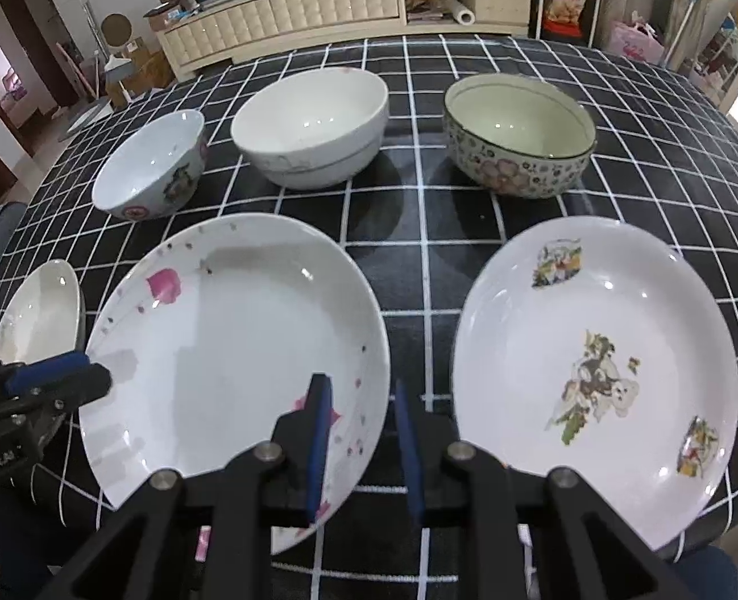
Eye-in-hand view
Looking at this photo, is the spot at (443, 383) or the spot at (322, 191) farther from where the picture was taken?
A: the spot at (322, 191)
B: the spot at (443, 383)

A

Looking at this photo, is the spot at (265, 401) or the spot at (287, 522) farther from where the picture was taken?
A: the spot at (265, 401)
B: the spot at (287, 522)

A

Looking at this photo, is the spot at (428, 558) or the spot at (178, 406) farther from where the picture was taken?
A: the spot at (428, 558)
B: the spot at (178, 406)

B

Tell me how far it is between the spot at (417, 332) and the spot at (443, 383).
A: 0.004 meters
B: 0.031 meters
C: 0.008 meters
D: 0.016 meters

B

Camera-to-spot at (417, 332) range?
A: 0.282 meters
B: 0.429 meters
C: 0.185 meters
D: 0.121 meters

C

